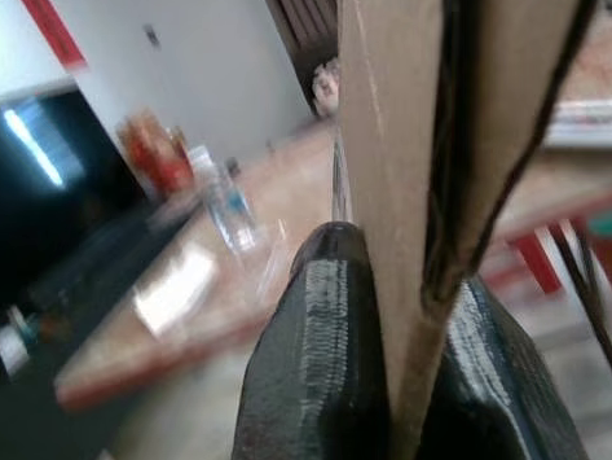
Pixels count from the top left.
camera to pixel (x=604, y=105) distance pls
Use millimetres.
484 mm
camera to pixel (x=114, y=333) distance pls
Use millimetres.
679 mm
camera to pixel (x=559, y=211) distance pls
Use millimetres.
418 mm
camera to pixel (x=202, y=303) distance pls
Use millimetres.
618 mm
